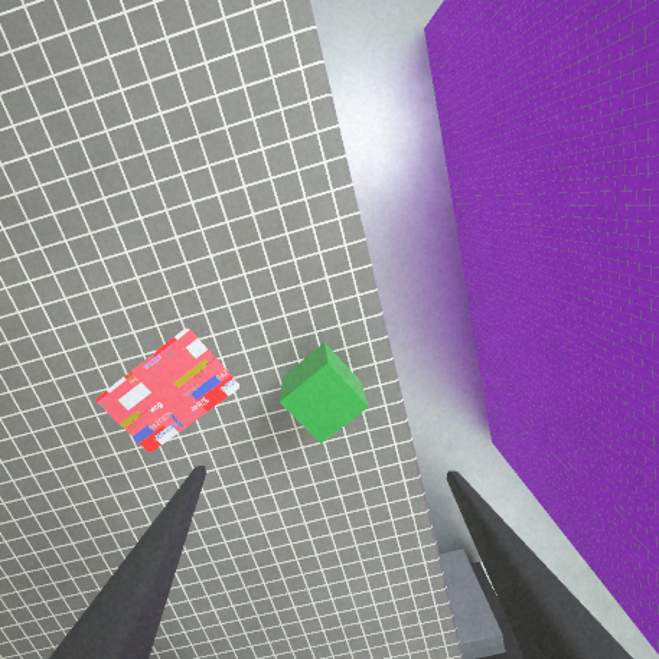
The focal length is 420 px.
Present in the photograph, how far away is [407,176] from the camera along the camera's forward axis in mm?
1117

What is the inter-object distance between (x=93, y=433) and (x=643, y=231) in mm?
626

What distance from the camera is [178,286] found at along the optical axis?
257 millimetres

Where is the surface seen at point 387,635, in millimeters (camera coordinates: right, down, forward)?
(49, 264, 356)

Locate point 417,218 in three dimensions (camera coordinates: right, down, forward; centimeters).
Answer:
(23.6, -30.1, 115.0)

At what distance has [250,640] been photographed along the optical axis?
0.350 m

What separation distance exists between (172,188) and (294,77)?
9.2 centimetres

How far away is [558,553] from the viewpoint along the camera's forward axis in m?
1.529

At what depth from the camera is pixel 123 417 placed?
28.0 cm

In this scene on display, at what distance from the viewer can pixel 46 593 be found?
322 mm

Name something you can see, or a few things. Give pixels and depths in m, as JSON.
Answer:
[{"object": "cube", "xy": [322, 394], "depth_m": 0.244}, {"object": "card", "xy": [167, 391], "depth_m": 0.277}]

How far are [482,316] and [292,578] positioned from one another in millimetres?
960

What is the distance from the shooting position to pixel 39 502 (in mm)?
297

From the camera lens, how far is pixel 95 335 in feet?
0.863
